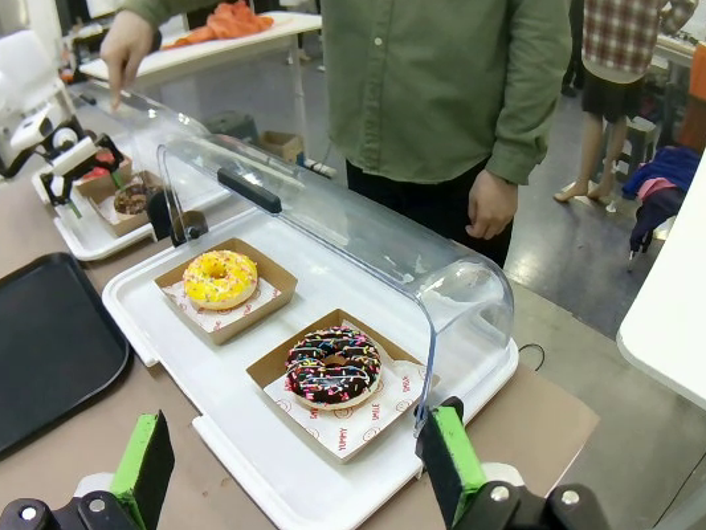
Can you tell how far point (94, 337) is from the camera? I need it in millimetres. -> approximately 545mm
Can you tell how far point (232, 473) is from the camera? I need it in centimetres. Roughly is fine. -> approximately 38cm
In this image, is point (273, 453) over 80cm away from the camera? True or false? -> false
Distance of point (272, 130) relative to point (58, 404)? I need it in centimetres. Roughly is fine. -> approximately 273cm
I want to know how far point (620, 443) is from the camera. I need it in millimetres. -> approximately 1151mm
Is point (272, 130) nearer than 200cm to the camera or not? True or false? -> false
